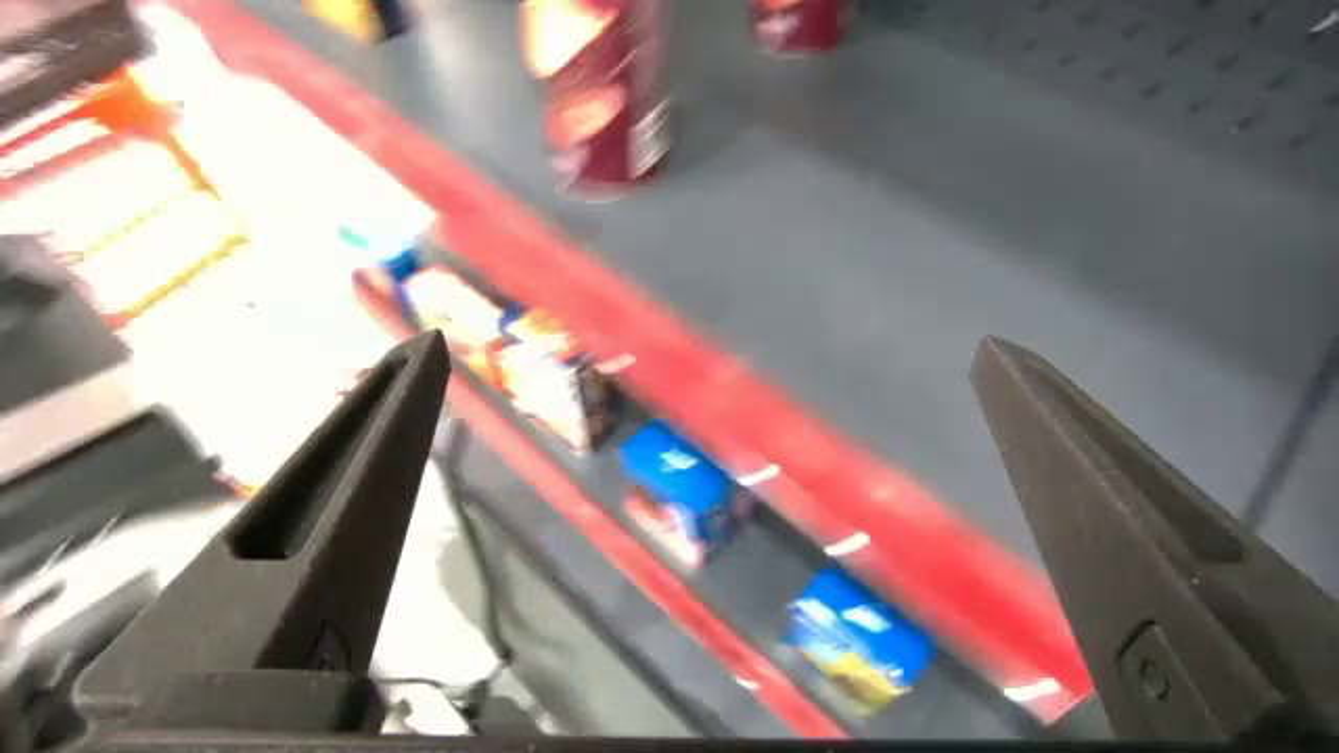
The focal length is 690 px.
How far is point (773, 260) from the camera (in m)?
0.336
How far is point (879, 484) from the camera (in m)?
0.276
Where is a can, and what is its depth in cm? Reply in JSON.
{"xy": [593, 40], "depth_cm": 31.0}
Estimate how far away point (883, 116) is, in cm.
38.6
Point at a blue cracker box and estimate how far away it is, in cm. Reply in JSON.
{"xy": [863, 645], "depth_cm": 46.6}
